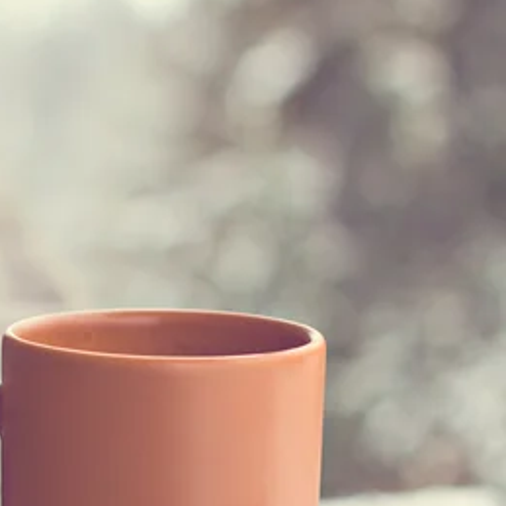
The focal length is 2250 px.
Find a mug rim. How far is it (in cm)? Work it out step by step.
Location: (36, 342)
Endpoints: (4, 331), (321, 338)
Span in pixels = √((321 − 4)² + (338 − 331)²) = 317 px
Physical span ≈ 8.3 cm
Distance from the camera = focal length × physical span / span in pixels = 2250 × 8.3 / 317 = 58.9 cm
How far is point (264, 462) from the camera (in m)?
0.557
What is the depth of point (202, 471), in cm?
54.9
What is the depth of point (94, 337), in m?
0.623
